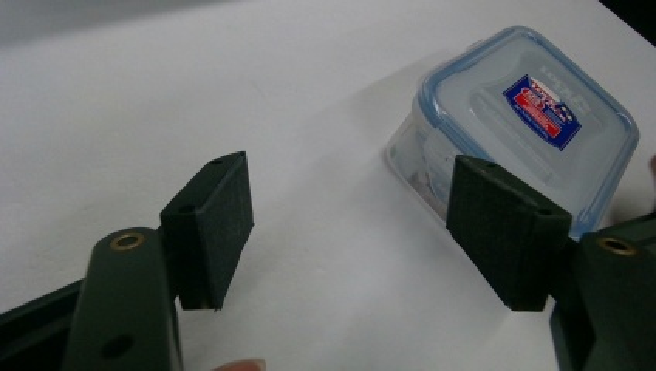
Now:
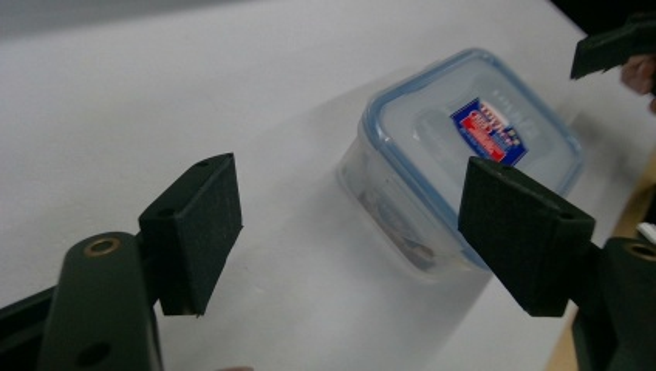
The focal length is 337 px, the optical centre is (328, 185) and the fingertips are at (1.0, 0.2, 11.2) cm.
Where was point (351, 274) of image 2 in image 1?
[406, 255]
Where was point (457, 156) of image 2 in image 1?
[514, 132]
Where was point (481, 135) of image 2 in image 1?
[535, 111]
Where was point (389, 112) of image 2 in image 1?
[444, 89]
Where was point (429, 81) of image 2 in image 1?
[478, 59]
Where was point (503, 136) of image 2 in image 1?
[556, 112]
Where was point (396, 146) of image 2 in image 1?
[455, 123]
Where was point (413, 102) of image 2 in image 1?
[466, 80]
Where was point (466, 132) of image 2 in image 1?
[520, 108]
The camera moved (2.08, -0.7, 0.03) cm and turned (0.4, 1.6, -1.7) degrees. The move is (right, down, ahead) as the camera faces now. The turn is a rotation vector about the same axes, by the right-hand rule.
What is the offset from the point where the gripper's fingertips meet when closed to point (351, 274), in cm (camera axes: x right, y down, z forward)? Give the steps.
Match in image 1: (406, 255)
Lens distortion: small
With the camera's turn undone = (406, 255) rotated by (-0.4, -1.6, 1.7) degrees = (394, 259)
Shift in x = 394 − 351 = 43 px
Pixels from centre = 394 − 328 = 66 px
Depth = (focal length × move right − pixels from centre × move ahead) ÷ shift = (337 × 2.08 − 66 × 0.03) ÷ 43 = (700.96 − 1.98) ÷ 43 = 698.98 ÷ 43 = 16.3 cm
Right of the camera = (x − centre x) × depth ÷ focal length = (351 − 328) × 16.3 ÷ 337 = 1.1 cm
Down from the camera = (y − centre y) × depth ÷ focal length = (274 − 185) × 16.3 ÷ 337 = 4.3 cm
From the fingertips = (right, down, depth) − fingertips = (1.1, 4.3, 16.3) − (1.0, 0.2, 11.2) = (0.1, 4.1, 5.1) cm
Would closing now pinch that exact spot? no
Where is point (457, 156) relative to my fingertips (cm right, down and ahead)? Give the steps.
Match in image 1: (514, 132)
Lens distortion: small
With the camera's turn undone = (514, 132) rotated by (-0.4, -1.6, 1.7) degrees = (503, 140)
Shift in x = 503 − 457 = 46 px
Pixels from centre = 503 − 328 = 175 px
Depth = (focal length × move right − pixels from centre × move ahead) ÷ shift = (337 × 2.08 − 175 × 0.03) ÷ 46 = (700.96 − 5.25) ÷ 46 = 695.71 ÷ 46 = 15.1 cm
Right of the camera = (x − centre x) × depth ÷ focal length = (457 − 328) × 15.1 ÷ 337 = 5.8 cm
Down from the camera = (y − centre y) × depth ÷ focal length = (156 − 185) × 15.1 ÷ 337 = -1.3 cm
From the fingertips = (right, down, depth) − fingertips = (5.8, -1.3, 15.1) − (1.0, 0.2, 11.2) = (4.8, -1.5, 3.9) cm
Would closing now pinch that exact spot? no
